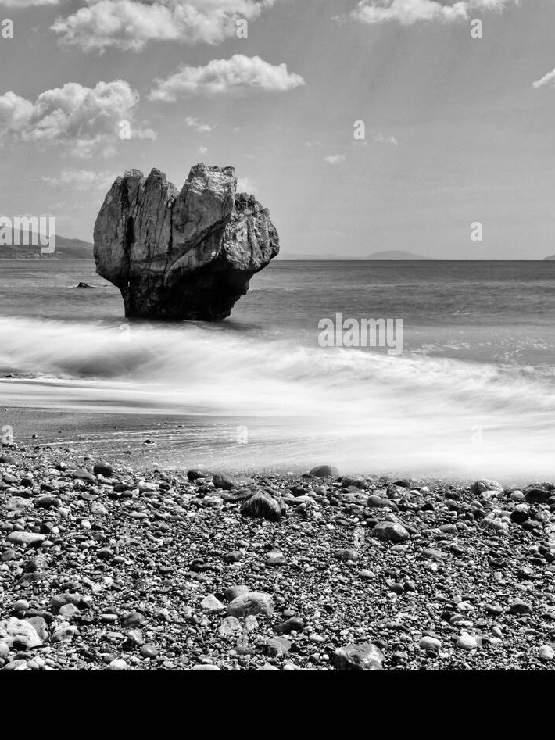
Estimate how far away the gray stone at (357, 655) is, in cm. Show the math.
Endpoints: (330, 657), (384, 657)
Actual span ≈ 34.8 cm
Span in the image = 384 − 330 = 54 px
Focal length ≈ 750 px
Depth = focal length × actual span ÷ span in the image = 750 × 34.8 ÷ 54 = 483.3 cm
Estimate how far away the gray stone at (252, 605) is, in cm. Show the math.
Endpoints: (225, 608), (274, 603)
Actual span ≈ 35.7 cm
Span in the image = √((274 − 225)² + (608 − 603)²) = 49 px
Depth = focal length × actual span ÷ span in the image = 750 × 35.7 ÷ 49 = 546.4 cm
